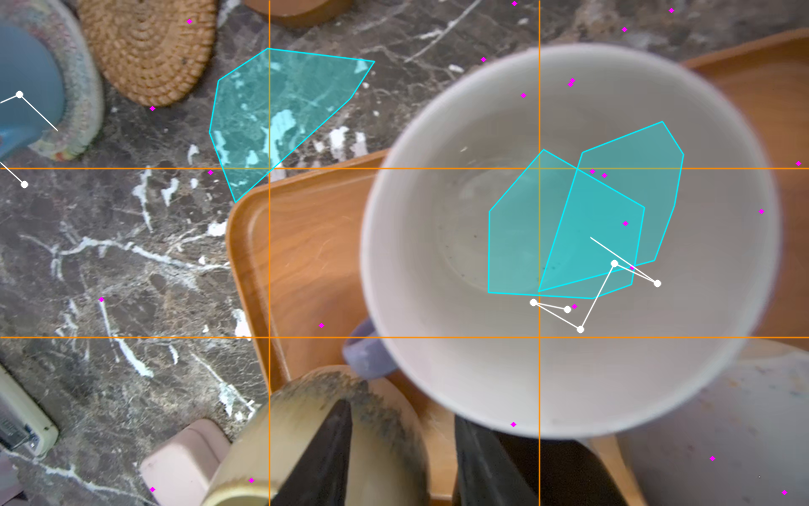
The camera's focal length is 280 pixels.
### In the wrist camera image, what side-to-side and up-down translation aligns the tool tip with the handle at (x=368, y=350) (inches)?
left by 0.4, then up by 0.4

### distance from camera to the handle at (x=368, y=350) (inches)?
4.1

